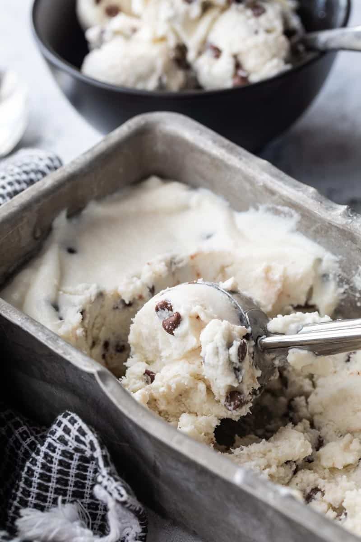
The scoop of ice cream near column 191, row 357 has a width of 2.1 inches.
